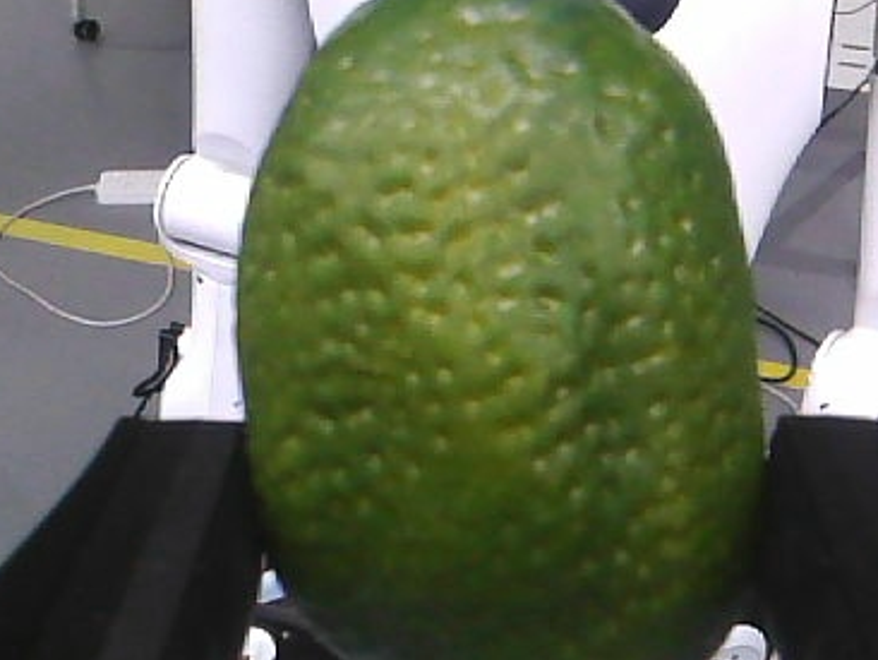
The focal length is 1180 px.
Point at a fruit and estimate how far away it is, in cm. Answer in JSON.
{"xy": [497, 337], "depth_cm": 10.3}
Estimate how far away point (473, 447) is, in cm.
10.3
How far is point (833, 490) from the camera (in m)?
0.104
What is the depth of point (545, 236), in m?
0.104
